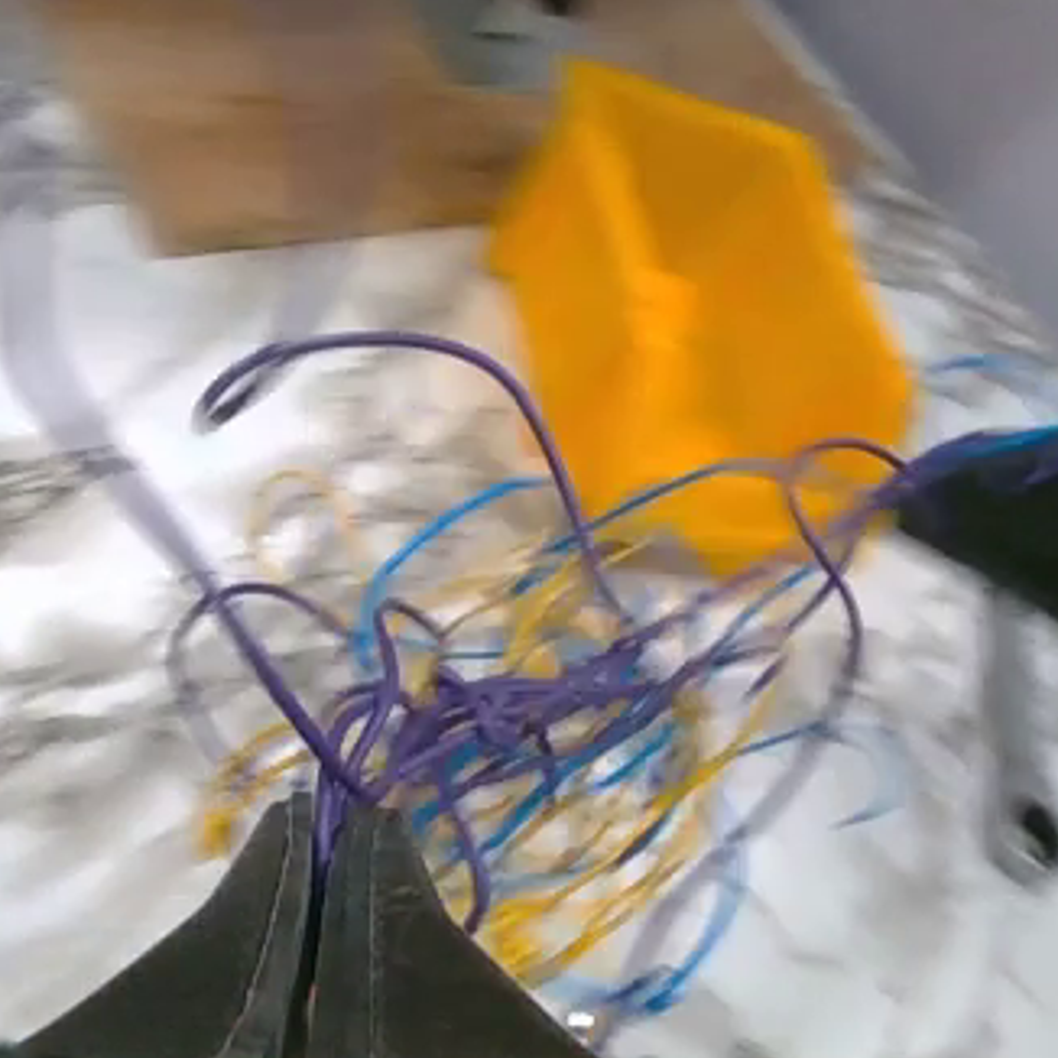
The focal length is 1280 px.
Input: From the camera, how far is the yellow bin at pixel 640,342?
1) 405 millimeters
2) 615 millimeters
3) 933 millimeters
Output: 1) 405 millimeters
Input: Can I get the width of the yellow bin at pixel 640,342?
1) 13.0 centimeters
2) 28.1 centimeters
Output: 1) 13.0 centimeters
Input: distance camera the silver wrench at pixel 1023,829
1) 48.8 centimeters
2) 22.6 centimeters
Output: 1) 48.8 centimeters
